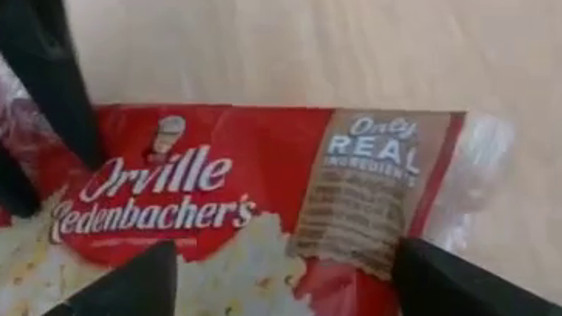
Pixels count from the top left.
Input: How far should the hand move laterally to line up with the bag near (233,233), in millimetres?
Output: 11 mm left
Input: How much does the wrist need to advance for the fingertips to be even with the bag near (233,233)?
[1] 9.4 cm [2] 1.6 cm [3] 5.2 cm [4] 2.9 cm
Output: [2] 1.6 cm
